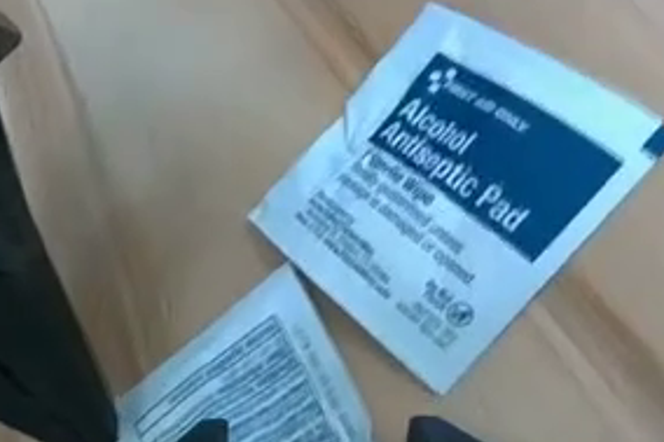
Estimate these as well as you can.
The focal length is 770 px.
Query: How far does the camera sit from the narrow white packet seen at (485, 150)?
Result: About 0.117 m
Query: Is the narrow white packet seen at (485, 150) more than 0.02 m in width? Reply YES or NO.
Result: YES
